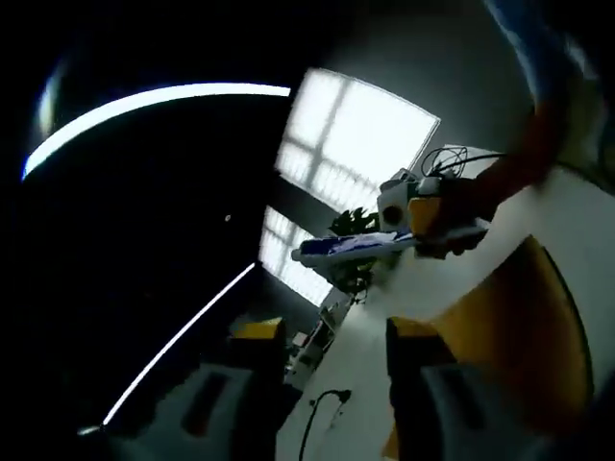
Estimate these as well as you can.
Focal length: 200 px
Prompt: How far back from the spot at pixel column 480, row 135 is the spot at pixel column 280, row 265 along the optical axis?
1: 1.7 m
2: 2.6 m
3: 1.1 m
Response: 2

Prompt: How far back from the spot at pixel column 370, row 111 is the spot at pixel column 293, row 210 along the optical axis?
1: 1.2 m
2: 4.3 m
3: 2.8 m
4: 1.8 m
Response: 1

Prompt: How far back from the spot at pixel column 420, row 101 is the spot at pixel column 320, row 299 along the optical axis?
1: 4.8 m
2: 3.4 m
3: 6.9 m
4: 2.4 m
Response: 4

